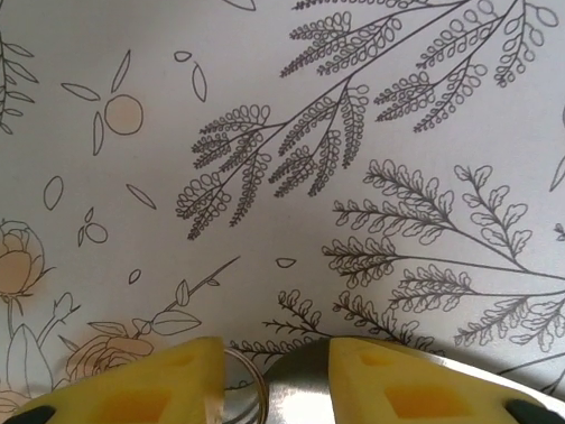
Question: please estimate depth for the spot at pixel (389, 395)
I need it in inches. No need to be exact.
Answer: The range from the camera to the spot at pixel (389, 395) is 3 in.

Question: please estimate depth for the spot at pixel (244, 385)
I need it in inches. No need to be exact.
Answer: The range from the camera to the spot at pixel (244, 385) is 4 in.

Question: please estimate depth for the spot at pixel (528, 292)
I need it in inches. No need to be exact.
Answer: The range from the camera to the spot at pixel (528, 292) is 4 in.

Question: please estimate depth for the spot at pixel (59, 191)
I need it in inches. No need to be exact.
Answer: The range from the camera to the spot at pixel (59, 191) is 4 in.

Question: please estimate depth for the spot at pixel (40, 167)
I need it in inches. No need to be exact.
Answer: The range from the camera to the spot at pixel (40, 167) is 4 in.

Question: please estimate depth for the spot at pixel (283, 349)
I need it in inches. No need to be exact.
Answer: The range from the camera to the spot at pixel (283, 349) is 4 in.

